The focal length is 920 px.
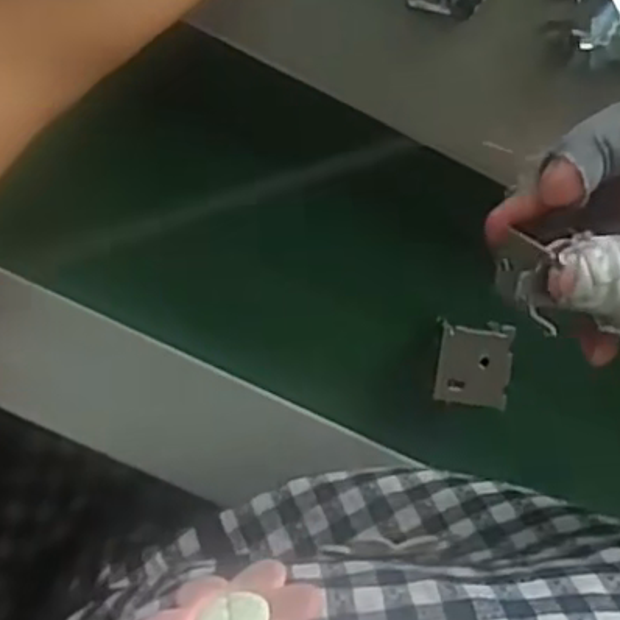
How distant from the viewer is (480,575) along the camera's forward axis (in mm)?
253

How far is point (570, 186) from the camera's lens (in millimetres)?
238

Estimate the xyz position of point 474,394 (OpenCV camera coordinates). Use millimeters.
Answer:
(65, 33, 367)

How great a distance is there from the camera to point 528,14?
14.02 inches

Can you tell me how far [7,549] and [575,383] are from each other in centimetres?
30.1

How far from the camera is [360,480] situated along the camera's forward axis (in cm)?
33.8

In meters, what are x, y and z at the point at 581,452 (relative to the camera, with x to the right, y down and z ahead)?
(0.150, 0.077, 0.511)

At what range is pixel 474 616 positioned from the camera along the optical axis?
234mm

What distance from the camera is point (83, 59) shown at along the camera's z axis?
256 millimetres

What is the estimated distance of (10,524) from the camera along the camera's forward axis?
1.535 ft

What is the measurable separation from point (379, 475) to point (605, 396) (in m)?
0.217

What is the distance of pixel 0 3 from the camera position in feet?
0.792

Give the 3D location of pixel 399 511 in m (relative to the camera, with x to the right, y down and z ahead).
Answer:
(0.031, 0.067, 0.322)

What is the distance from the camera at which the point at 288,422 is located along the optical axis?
1.326ft
